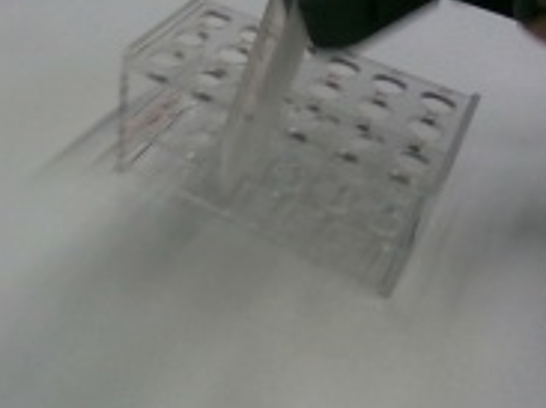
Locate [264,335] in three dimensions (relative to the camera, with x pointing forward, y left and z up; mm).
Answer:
(287, 5, -57)

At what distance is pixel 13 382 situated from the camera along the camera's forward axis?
246 mm

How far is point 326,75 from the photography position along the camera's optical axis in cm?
31.6

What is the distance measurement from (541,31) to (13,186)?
24.7cm

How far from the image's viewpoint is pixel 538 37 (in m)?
0.252

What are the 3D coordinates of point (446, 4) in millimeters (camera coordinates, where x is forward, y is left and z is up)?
(558, -144, 168)

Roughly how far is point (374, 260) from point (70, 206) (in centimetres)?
15.1

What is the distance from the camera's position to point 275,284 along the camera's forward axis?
309 millimetres

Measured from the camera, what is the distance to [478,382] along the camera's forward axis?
0.957 feet

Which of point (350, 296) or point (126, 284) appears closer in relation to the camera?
point (126, 284)

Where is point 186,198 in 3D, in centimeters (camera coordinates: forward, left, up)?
(33.7, 4.6, 0.3)

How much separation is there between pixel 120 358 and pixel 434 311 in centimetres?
14.7

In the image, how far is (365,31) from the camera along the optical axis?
0.193 metres

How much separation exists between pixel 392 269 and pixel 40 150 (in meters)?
0.193

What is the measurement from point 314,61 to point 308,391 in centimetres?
15.6

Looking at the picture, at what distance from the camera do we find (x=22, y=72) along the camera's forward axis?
0.387 m

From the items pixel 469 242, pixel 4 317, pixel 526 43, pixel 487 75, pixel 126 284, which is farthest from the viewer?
pixel 526 43

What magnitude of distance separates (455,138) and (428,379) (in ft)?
0.343

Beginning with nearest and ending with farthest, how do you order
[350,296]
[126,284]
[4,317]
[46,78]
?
[4,317] → [126,284] → [350,296] → [46,78]

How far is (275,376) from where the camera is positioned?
0.897ft

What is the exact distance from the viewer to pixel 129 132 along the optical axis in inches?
13.05

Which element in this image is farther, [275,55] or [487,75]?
[487,75]
